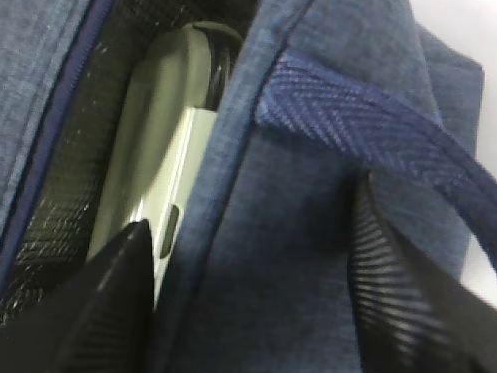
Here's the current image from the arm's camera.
How far are the pincers' tips from the handle at column 405, row 146 (mm)?
44 millimeters
